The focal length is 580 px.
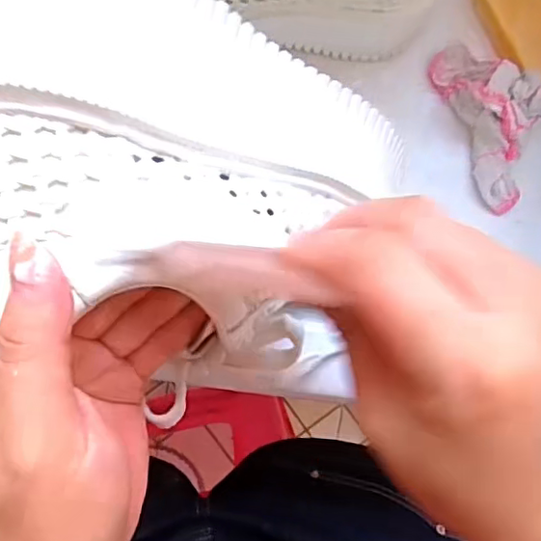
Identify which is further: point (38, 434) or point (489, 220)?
point (489, 220)

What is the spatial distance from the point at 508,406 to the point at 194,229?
0.11 meters

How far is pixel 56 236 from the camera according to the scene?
0.543 ft

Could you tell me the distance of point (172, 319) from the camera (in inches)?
8.30

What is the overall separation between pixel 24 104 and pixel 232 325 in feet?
0.33

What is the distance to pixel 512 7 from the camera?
0.43 metres

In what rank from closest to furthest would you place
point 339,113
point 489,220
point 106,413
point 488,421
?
point 488,421 < point 106,413 < point 339,113 < point 489,220

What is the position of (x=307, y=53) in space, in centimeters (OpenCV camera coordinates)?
(2.7, -15.9, 43.9)

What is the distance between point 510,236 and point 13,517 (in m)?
0.41

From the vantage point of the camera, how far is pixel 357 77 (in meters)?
0.45

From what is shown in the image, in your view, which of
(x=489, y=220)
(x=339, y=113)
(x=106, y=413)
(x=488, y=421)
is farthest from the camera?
(x=489, y=220)

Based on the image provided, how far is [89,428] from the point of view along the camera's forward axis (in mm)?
163

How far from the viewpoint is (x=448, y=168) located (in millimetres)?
454

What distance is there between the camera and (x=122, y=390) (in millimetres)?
213

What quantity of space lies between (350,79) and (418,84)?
0.05 m

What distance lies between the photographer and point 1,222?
0.16 meters

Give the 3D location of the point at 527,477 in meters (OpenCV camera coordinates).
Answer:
(0.068, 0.055, 0.149)

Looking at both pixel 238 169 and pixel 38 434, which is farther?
pixel 238 169

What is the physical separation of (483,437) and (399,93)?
357mm

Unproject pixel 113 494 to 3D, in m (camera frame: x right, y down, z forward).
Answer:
(-0.047, 0.066, 0.165)

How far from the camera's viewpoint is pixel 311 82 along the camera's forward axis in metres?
0.24

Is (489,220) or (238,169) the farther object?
(489,220)

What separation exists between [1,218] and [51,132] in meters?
0.03
